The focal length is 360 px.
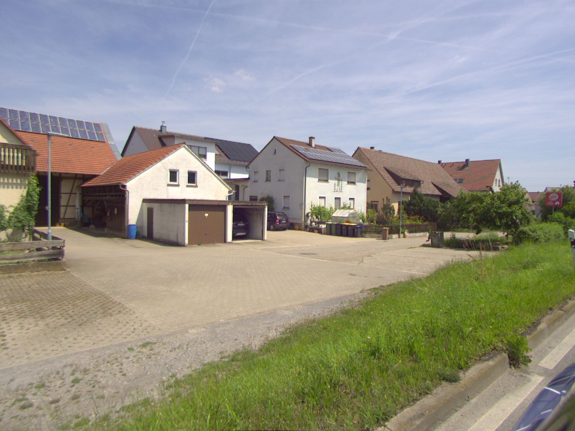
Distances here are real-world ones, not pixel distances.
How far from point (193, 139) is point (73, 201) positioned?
1363cm

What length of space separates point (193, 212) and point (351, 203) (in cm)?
2370

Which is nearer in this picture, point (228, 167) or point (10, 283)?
point (10, 283)

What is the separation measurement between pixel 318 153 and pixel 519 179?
764 inches

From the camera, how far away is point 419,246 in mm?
22108

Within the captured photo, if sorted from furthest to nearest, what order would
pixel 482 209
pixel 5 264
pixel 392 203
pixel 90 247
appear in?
pixel 392 203
pixel 482 209
pixel 90 247
pixel 5 264

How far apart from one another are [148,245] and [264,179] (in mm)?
20157

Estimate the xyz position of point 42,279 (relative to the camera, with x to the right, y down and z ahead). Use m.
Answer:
(-6.62, 1.68, 9.33)

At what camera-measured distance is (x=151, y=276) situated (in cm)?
1031

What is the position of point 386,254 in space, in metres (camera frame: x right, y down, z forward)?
(4.83, 1.82, 17.77)

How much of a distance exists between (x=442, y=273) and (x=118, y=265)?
1048 centimetres

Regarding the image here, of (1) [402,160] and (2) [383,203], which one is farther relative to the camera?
(1) [402,160]

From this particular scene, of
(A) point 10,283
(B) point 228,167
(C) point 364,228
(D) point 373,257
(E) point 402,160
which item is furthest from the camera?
(E) point 402,160

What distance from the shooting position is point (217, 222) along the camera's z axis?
68.8 ft

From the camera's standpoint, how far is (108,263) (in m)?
12.8

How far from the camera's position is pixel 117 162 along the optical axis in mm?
32847

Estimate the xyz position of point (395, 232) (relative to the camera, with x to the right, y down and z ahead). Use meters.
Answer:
(8.83, 1.38, 29.81)

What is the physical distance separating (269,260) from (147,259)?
16.0ft

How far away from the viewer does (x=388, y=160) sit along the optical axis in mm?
51343

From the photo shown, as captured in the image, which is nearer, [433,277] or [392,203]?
[433,277]

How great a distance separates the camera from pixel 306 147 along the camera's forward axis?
3790 cm

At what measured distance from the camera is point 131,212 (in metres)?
23.1

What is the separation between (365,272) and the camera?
39.7 ft
